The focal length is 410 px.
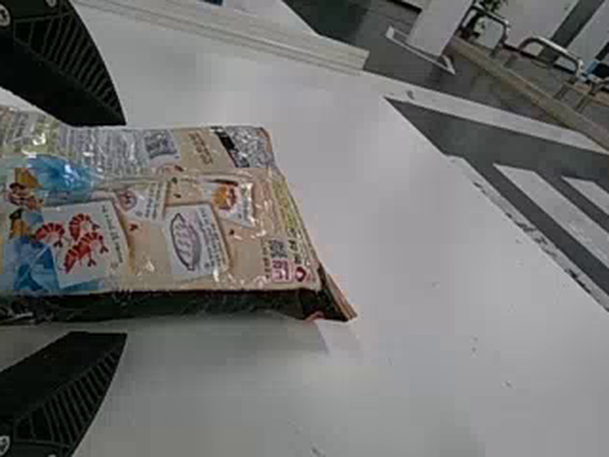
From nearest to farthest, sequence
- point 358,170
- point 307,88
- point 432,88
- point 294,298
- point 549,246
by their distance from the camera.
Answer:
point 294,298 < point 358,170 < point 307,88 < point 549,246 < point 432,88

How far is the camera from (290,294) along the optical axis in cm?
24.5

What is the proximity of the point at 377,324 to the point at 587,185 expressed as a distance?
4434 millimetres

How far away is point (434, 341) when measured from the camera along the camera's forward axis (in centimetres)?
30.2

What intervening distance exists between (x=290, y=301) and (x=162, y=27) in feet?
1.64

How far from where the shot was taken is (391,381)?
25.8 centimetres

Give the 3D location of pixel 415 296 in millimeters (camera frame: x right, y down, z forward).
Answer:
(87, 53, 333)

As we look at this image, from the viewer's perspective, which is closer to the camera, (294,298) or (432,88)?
(294,298)

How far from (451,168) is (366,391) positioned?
40.7 cm

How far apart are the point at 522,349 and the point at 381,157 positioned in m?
0.27

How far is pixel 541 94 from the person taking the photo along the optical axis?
6329 mm

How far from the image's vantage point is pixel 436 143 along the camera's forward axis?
3132 mm

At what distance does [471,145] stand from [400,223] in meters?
3.34

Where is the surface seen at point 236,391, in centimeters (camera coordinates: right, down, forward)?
(-3.5, 8.4, 21.2)

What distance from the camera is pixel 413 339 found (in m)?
0.29

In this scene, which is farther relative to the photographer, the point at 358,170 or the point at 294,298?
the point at 358,170

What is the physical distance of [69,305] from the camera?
0.637 ft

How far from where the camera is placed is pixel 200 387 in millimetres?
206

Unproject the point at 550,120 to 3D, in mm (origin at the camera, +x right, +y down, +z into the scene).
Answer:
(3267, -1437, 5746)

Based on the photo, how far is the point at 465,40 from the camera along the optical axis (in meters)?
8.27

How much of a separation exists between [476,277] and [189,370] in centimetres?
28.3

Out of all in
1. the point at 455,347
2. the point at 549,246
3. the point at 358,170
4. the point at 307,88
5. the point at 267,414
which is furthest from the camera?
the point at 549,246

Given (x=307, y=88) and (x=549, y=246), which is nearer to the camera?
(x=307, y=88)
